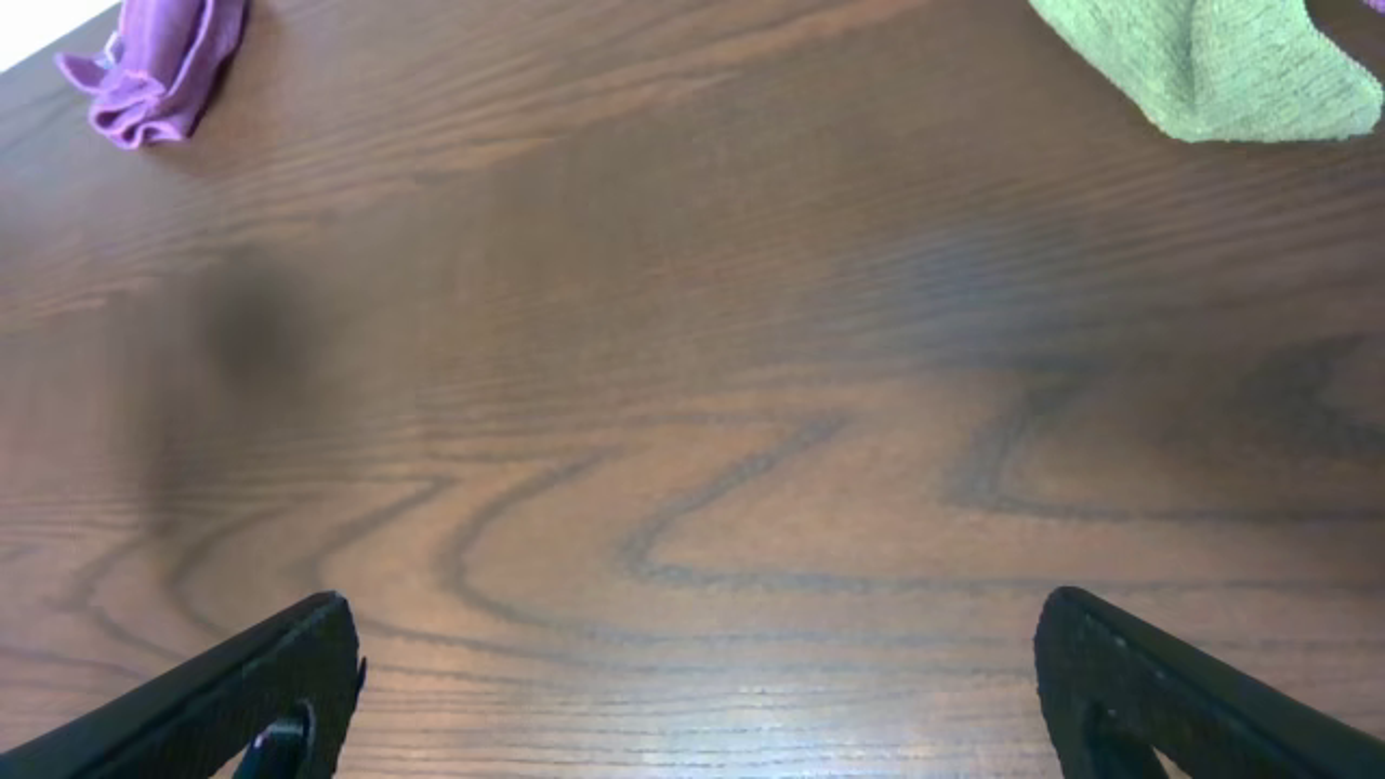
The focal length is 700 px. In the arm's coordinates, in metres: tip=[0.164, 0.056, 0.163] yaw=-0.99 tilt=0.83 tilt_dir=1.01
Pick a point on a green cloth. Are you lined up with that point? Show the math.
Green cloth: pixel (1228, 68)
Spot straight below the gripper: (892, 626)
Offset right in the image ≈ 0.125 m
Offset up in the image ≈ 0.175 m
Image right, in the arm's axes = (cos(yaw), sin(yaw)) = (cos(-0.99), sin(-0.99)) = (0.549, -0.836)
Image up, in the arm's axes = (-sin(yaw), cos(yaw)) = (0.836, 0.549)
Move = offset right × image right + offset up × image up = 0.125 × (0.549, -0.836) + 0.175 × (0.836, 0.549) = (0.215, -0.008) m
New position = tip + move = (0.164, 0.056) + (0.215, -0.008) = (0.379, 0.048) m
Distance to move = √(0.215² + (-0.008)²) = 0.215 m
Lined up (within 0.02 m)? 0.215 ≥ 0.02, so no
